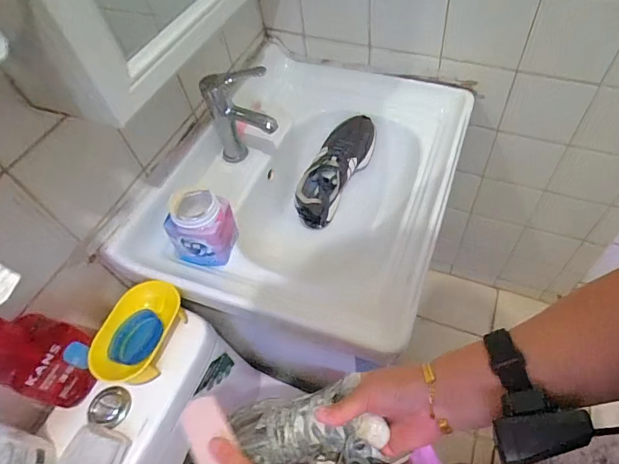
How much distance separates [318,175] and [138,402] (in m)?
0.514

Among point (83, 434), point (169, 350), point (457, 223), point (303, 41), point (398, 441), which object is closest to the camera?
point (398, 441)

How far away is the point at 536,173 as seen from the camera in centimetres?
97.2

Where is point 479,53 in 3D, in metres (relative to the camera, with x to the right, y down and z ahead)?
(0.351, -0.368, 0.805)

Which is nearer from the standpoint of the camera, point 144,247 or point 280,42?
point 144,247

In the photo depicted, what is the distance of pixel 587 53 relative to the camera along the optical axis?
703 millimetres

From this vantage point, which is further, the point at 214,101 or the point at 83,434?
the point at 214,101

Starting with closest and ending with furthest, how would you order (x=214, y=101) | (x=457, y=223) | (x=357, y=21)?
(x=214, y=101) → (x=357, y=21) → (x=457, y=223)

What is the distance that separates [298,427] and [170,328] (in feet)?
1.060

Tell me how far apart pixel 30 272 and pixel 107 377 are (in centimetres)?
17.7

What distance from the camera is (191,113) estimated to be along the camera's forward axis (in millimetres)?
807

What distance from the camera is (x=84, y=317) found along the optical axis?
0.689m

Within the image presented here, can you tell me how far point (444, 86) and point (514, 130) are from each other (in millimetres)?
188

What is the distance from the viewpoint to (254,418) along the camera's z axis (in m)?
0.425

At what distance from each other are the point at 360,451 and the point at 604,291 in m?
0.248

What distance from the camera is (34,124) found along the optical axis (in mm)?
512

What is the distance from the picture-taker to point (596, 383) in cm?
30.4

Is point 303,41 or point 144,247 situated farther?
point 303,41

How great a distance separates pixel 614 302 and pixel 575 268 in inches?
42.18

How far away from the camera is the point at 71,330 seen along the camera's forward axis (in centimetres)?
58.7

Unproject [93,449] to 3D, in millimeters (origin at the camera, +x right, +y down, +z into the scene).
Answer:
(-287, 292, 585)

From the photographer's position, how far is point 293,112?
1.013 meters

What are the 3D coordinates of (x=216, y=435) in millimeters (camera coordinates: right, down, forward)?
(-84, 189, 393)
